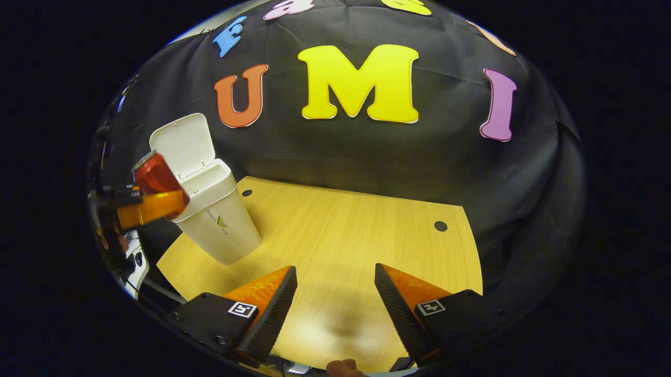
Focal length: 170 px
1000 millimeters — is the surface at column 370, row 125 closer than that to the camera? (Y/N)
Y
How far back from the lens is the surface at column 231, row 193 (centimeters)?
35.4 centimeters
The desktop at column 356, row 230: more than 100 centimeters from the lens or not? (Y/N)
N
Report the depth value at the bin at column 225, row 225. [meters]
0.367 meters
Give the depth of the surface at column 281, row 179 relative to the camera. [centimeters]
80.7 centimeters
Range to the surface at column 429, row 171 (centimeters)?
54.1 centimeters
